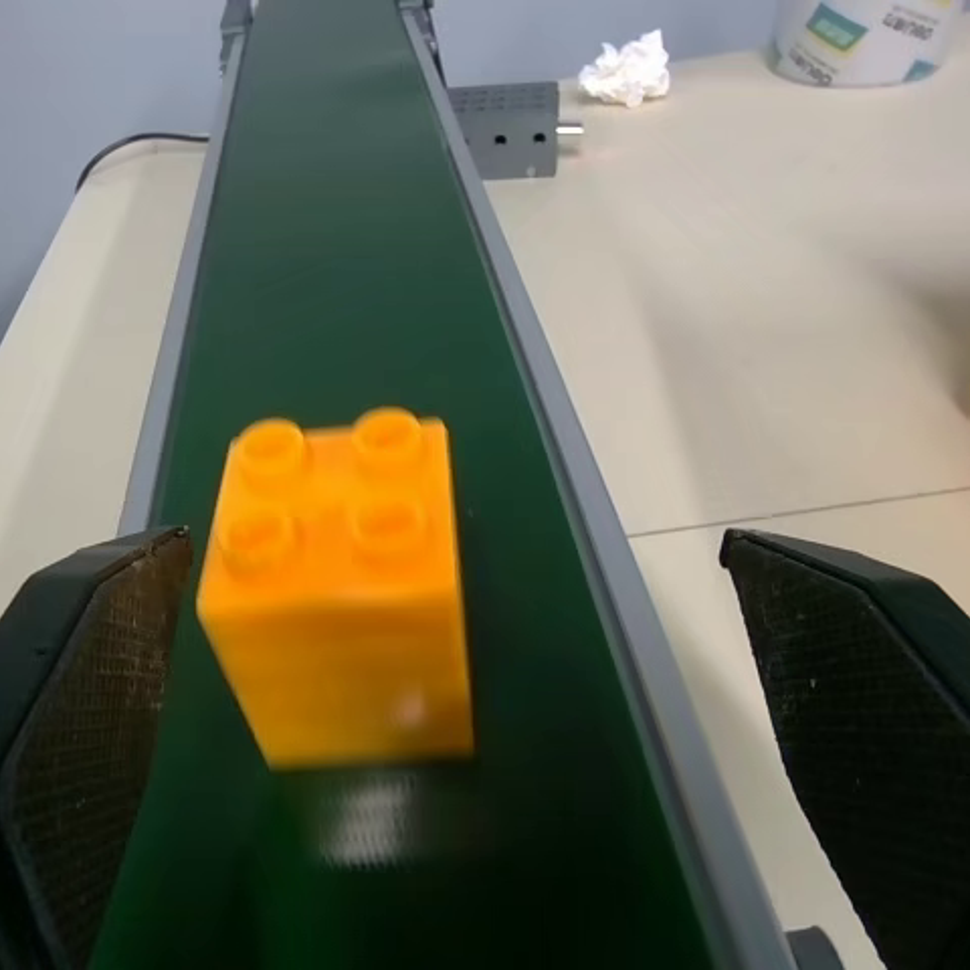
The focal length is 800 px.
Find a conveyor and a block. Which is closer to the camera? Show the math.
Conveyor: pixel (322, 241), depth ≈ 21.7 cm
Block: pixel (340, 585), depth ≈ 8.9 cm
Comparison: 8.9 < 21.7
Answer: block
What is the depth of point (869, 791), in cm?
7.2
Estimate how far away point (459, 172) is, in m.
0.245
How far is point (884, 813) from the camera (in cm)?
7.0
